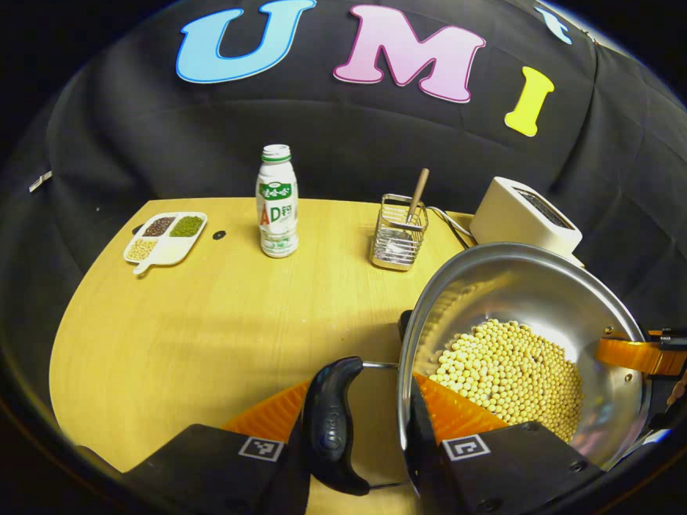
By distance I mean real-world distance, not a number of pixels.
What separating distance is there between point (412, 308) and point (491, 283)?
0.178 meters

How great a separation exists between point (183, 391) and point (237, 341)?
0.109 metres

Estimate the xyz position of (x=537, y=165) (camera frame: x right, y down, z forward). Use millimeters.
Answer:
(653, -372, 616)

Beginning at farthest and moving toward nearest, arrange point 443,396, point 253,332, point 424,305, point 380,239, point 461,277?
point 380,239 → point 253,332 → point 461,277 → point 424,305 → point 443,396

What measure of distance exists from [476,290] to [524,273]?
0.058m

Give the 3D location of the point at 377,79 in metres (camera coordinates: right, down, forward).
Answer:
(0.067, -0.476, 0.446)

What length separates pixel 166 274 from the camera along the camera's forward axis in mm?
352

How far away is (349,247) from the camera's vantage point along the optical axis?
18.01 inches

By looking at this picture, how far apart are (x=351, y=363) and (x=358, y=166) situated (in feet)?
1.932

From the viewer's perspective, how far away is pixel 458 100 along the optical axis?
0.478m

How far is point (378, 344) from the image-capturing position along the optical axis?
0.306 metres

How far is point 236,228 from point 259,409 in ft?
1.452

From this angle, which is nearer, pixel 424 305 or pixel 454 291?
pixel 424 305

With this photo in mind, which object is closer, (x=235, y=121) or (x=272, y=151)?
(x=272, y=151)

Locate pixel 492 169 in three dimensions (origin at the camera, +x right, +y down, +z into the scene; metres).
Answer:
(0.451, -0.316, 0.631)

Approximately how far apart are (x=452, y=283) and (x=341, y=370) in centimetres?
10.3

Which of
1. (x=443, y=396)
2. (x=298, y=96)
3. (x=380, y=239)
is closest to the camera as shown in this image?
(x=443, y=396)

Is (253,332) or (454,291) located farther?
(253,332)

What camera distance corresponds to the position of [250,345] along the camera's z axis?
0.939 feet

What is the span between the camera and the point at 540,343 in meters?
0.181

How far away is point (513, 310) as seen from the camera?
0.203 metres

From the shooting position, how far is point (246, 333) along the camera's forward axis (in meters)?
0.299

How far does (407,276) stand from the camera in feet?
1.347
